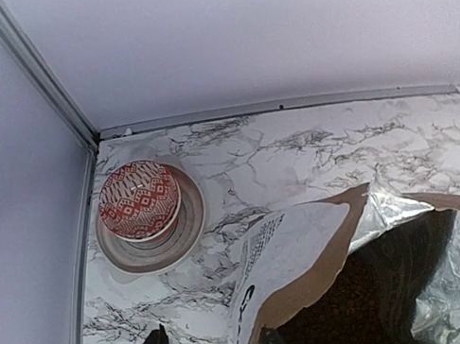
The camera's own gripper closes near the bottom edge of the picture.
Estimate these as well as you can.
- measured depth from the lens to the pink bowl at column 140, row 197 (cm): 46
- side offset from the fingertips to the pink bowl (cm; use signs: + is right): -10
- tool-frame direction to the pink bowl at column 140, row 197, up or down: down
